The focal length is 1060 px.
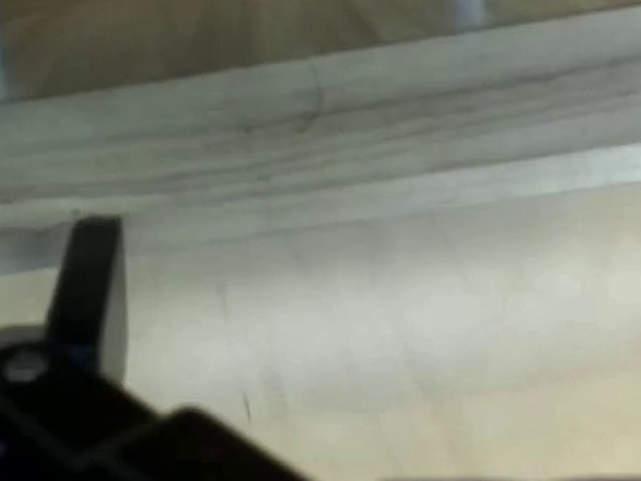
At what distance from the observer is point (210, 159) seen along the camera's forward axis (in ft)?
0.499

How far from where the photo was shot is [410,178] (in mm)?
155

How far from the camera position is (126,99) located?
149 millimetres

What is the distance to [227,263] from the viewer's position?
275 mm

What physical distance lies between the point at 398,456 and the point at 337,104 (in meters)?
0.170

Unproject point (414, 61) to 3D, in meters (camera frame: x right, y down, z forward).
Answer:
(0.013, -0.025, 0.151)

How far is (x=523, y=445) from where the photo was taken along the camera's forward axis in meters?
0.304

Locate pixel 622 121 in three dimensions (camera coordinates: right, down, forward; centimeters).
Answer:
(4.2, -1.7, 15.4)

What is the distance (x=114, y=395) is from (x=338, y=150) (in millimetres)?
59

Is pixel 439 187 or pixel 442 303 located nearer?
pixel 439 187

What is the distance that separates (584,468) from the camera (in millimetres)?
308

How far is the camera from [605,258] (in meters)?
0.285

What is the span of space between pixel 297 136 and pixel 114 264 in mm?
33

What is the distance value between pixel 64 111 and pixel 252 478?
0.249 ft

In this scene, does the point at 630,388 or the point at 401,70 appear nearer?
the point at 401,70

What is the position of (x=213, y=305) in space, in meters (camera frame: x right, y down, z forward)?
(-0.028, 0.017, 0.280)

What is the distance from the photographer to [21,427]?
0.338ft

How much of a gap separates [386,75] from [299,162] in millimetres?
18

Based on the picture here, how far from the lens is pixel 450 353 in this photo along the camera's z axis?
291 mm

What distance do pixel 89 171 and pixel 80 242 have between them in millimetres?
12
